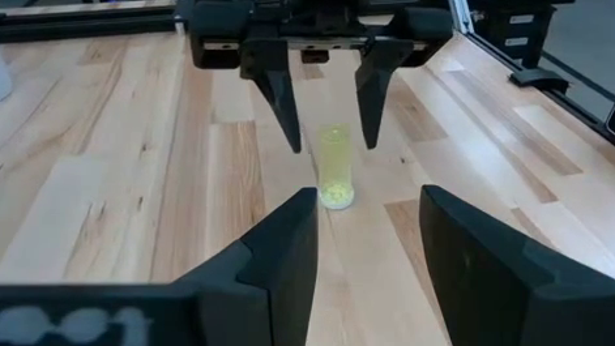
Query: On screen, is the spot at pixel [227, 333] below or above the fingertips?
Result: below
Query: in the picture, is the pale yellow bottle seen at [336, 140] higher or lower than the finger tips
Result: higher
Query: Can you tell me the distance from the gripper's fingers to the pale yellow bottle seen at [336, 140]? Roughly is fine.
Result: 0.18 m
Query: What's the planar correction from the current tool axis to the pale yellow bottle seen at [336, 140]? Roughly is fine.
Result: 0.01 m to the left, 0.05 m down
